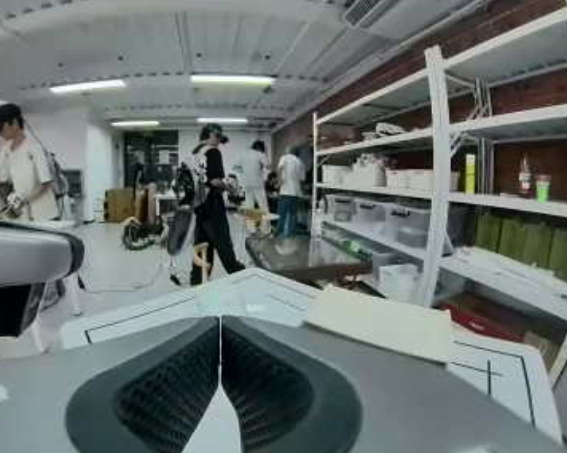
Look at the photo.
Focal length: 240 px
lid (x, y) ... column 379, row 323
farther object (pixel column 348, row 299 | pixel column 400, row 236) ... Pixel column 400, row 236
